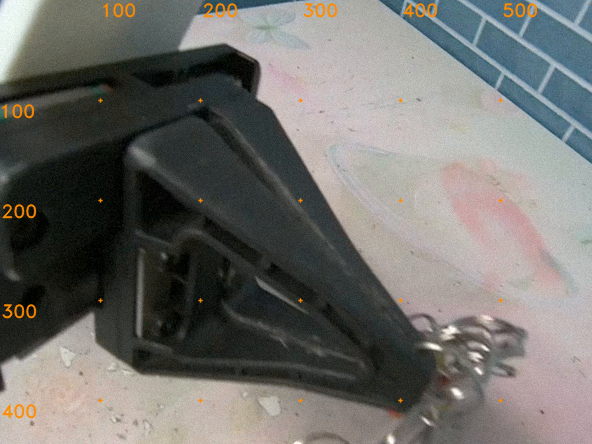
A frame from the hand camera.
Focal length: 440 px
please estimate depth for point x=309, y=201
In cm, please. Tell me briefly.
Its depth is about 9.6 cm.

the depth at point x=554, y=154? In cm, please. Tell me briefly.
That's 53.9 cm.

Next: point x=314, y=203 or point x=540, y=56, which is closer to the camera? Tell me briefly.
Closer: point x=314, y=203

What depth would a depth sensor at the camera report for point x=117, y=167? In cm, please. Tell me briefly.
That's 7.6 cm.

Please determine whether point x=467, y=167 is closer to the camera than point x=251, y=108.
no

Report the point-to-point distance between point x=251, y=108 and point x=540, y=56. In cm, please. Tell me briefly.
Looks like 61.5 cm.

